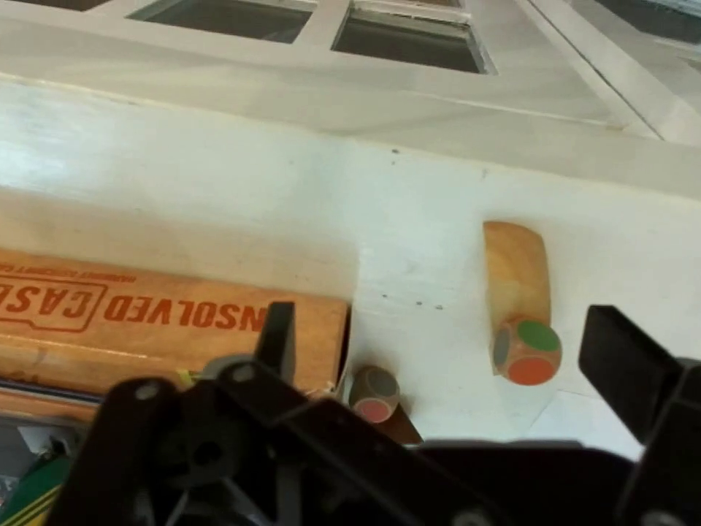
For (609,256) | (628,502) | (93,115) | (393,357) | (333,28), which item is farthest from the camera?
(333,28)

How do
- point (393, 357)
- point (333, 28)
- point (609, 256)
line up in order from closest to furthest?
point (609, 256) < point (393, 357) < point (333, 28)

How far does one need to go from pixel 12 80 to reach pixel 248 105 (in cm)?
8.6

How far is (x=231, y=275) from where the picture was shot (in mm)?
241

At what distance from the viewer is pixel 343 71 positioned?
0.312m

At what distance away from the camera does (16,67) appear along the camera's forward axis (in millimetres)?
199

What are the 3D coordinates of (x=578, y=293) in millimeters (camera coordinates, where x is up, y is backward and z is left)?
(-13, -232, -97)

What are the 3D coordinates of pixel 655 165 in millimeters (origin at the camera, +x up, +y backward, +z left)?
(40, -223, -124)

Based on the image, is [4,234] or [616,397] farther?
[4,234]

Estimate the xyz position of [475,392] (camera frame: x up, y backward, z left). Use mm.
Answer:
(-66, -273, -63)

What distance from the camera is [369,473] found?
8.0cm

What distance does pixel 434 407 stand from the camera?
281 millimetres

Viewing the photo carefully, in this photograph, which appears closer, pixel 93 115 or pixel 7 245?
pixel 93 115

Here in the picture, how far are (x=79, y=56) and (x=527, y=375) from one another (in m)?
0.219

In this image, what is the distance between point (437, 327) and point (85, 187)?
16.5 cm

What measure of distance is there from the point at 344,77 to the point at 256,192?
12.1 cm

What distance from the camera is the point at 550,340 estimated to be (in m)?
0.201

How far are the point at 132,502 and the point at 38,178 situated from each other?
0.183 metres

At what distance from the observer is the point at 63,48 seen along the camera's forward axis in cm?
22.2

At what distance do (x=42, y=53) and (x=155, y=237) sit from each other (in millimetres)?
85

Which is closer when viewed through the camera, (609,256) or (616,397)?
(616,397)

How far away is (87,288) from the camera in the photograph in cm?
22.6

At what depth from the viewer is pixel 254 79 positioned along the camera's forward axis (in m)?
0.227
